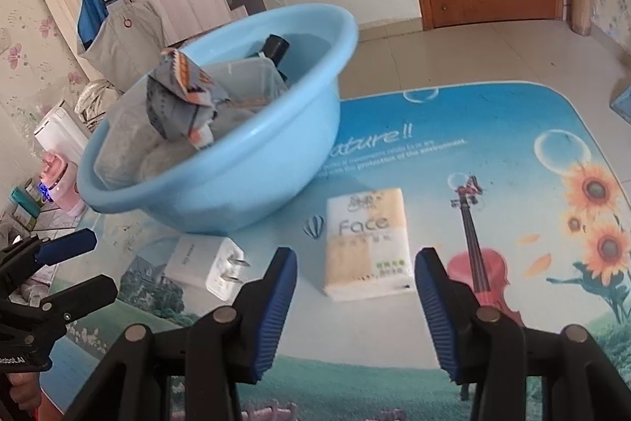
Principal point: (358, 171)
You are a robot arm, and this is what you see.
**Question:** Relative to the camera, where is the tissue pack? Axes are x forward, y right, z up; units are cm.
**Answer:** (16.1, 0.5, -3.7)

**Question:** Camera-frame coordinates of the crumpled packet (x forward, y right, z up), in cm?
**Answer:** (12.7, -8.1, 3.4)

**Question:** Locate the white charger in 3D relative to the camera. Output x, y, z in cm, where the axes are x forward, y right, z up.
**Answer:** (16.8, -9.0, -5.7)

